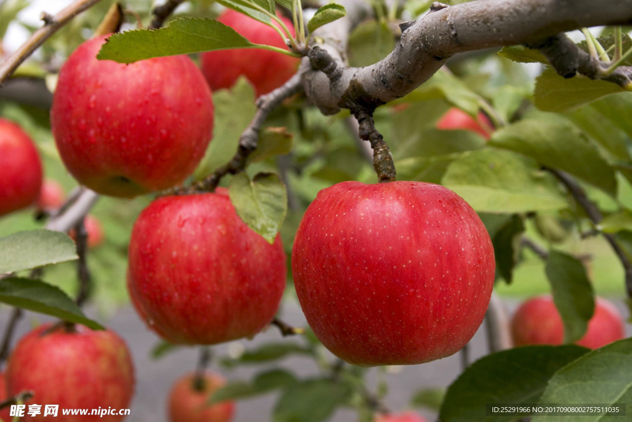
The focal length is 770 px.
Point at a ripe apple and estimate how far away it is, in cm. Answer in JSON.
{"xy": [392, 270], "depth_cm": 29.3}
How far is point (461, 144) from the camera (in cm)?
50.8
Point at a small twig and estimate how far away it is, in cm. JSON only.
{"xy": [244, 138], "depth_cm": 37.6}
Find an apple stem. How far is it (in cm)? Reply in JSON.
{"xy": [376, 146], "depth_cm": 31.2}
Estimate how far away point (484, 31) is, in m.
0.253
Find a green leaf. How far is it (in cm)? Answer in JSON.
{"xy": [173, 41], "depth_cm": 31.4}
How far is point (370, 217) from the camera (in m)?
0.295
